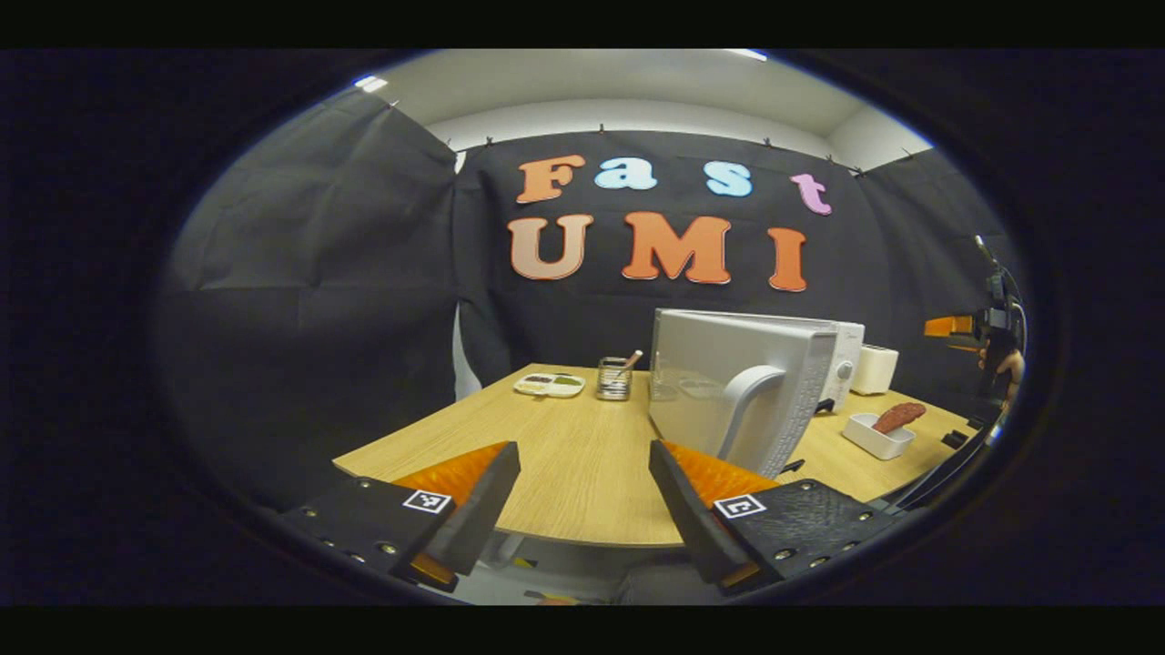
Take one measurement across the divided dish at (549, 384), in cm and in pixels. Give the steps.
Physical span ≈ 18.3 cm
Opposite edges: (513, 385), (584, 385)
Span in pixels = 584 - 513 = 71 px
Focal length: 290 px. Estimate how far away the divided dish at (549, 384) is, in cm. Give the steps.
Depth = focal length * physical span / span in pixels = 290 * 18.3 / 71 = 74.7 cm
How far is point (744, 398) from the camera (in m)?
0.158
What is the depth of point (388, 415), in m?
0.813
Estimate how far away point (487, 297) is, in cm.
119.4
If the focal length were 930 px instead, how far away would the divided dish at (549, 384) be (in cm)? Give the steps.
Depth = focal length * physical span / span in pixels = 930 * 18.3 / 71 = 239.7 cm
